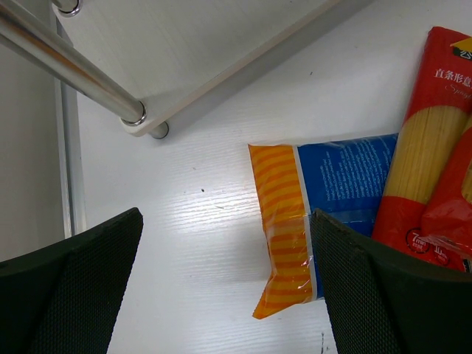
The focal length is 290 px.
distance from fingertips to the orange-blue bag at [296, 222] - 0.139 meters.
